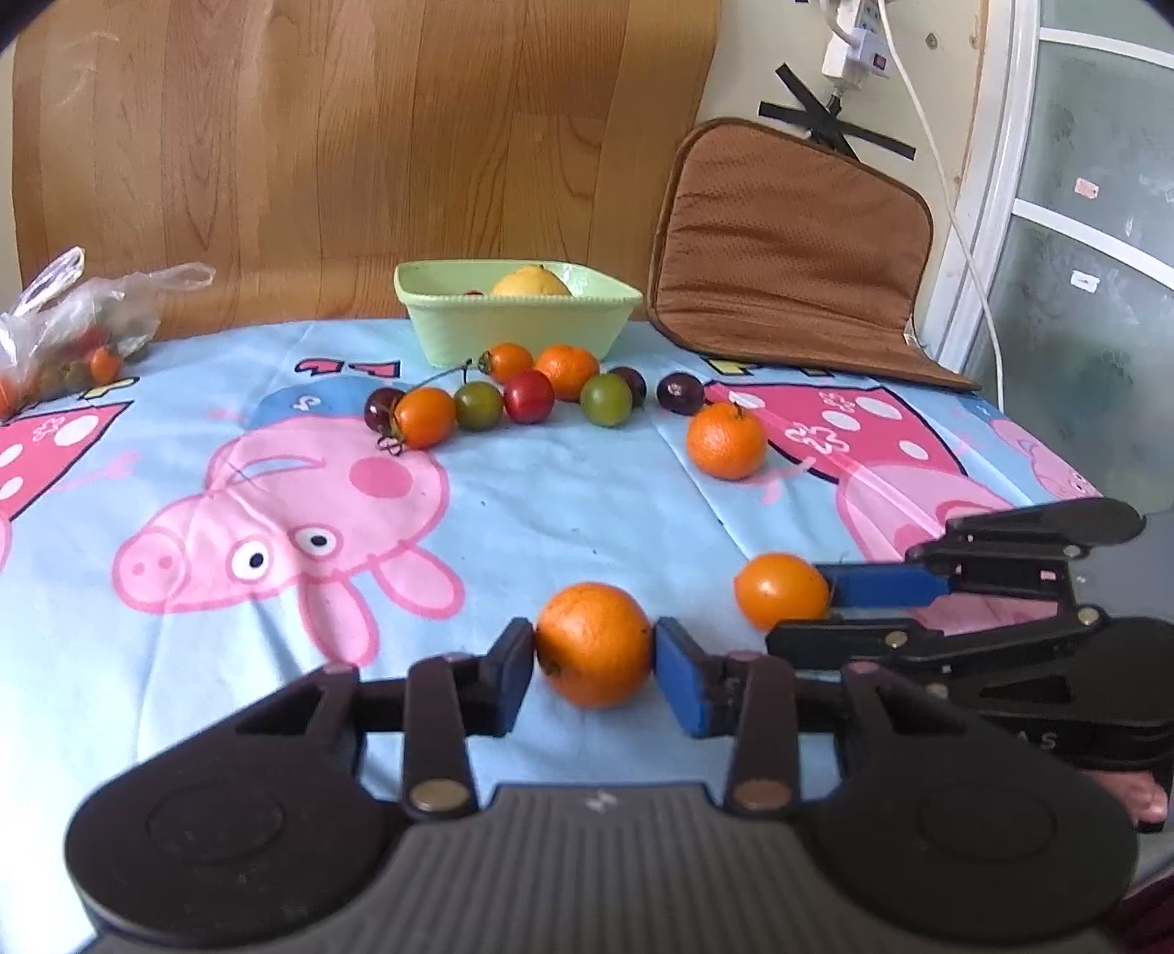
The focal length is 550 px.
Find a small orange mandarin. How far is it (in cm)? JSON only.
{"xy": [595, 644], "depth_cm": 14.1}
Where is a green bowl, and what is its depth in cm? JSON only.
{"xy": [448, 327], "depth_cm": 32.8}
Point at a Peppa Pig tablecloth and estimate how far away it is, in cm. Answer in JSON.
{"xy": [588, 507], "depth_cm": 24.2}
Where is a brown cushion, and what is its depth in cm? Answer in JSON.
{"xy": [793, 250], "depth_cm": 53.3}
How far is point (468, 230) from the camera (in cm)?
47.0
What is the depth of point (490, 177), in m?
0.44
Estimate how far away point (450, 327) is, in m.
0.33
